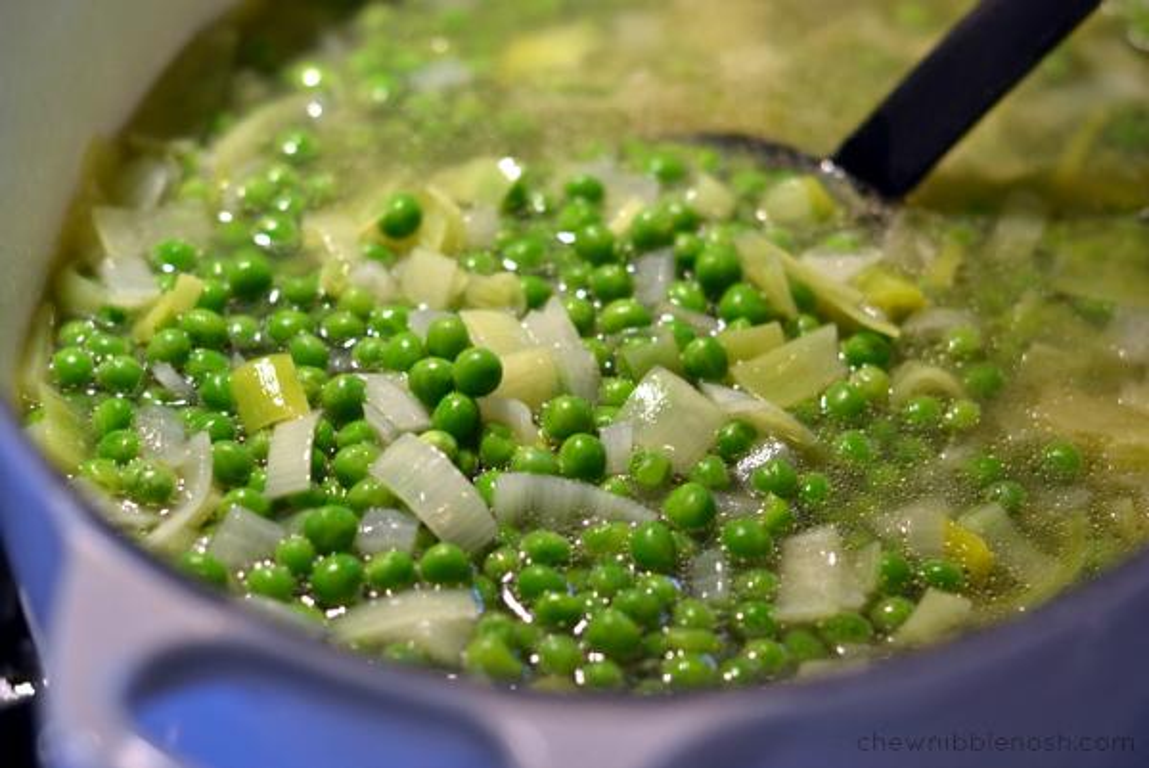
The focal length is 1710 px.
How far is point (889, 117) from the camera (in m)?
0.348
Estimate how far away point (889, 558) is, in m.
0.277
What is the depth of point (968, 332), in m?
0.319
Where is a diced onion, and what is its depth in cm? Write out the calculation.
Pixel: (560, 502)
Edges: (495, 495), (657, 516)
Size in the image = √((657 − 495)² + (516 − 495)²) = 163 px
Actual size ≈ 2.7 cm
Distance = focal length × actual size ÷ size in the image = 1710 × 2.7 ÷ 163 = 28.3 cm
